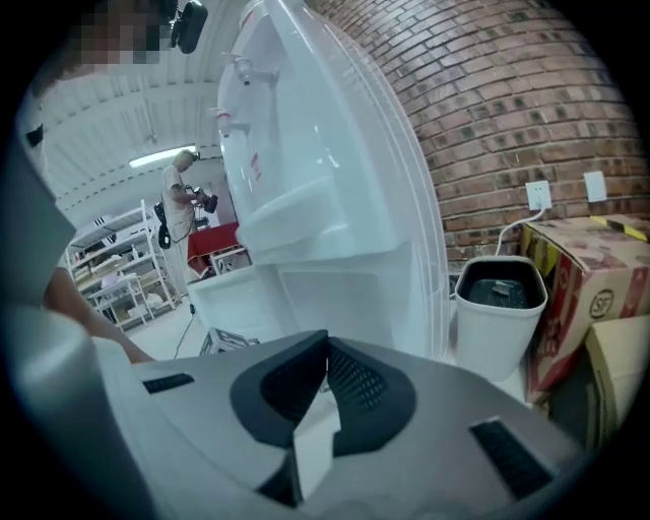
If I'm looking through this camera, how far away is pixel (x=340, y=203), in mm?
103 mm
How far is pixel (x=330, y=194) from where the picture was taken, in mm?
103 mm
Find which of pixel (x=445, y=206) and pixel (x=261, y=197) lies farther from the camera.
pixel (x=445, y=206)
How far does the camera sit from pixel (x=213, y=260), in mm?
1096 mm
Is pixel (x=295, y=176) more distant from the camera than 70 mm?
yes
What depth would a depth sensor at the camera report for pixel (x=243, y=149), in mm?
217 mm
Kindly provide the distance between pixel (x=243, y=149) and pixel (x=330, y=194). Answer in mm.
240 mm
